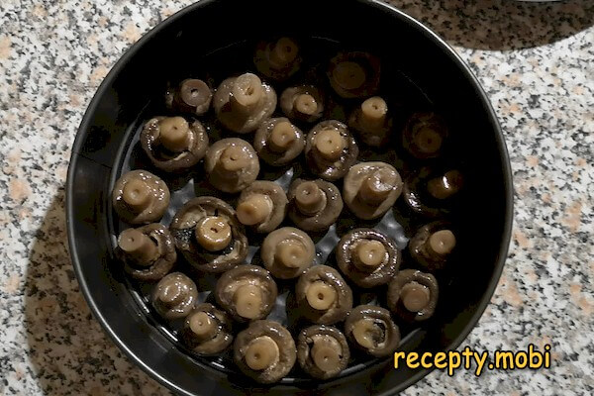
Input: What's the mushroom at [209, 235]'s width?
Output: approximately 0.051 m
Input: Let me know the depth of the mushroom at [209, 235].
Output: approximately 0.686 m
